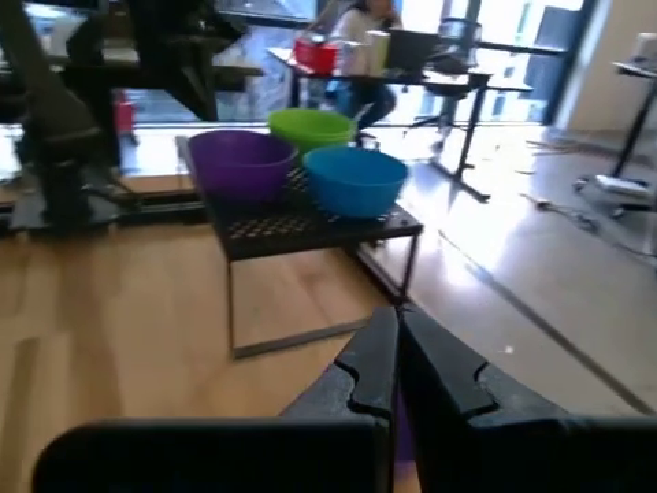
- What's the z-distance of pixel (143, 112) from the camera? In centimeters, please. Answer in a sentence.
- The distance from the camera to pixel (143, 112) is 327.1 cm.
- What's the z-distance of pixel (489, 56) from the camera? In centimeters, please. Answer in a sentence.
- The distance from the camera to pixel (489, 56) is 428.5 cm.
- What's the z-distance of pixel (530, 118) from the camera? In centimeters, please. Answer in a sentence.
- The distance from the camera to pixel (530, 118) is 469.9 cm.
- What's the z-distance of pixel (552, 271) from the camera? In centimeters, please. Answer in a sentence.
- The distance from the camera to pixel (552, 271) is 228.0 cm.
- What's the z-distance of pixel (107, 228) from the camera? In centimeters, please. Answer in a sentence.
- The distance from the camera to pixel (107, 228) is 66.4 cm.
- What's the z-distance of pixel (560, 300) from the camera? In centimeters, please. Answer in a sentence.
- The distance from the camera to pixel (560, 300) is 206.2 cm.
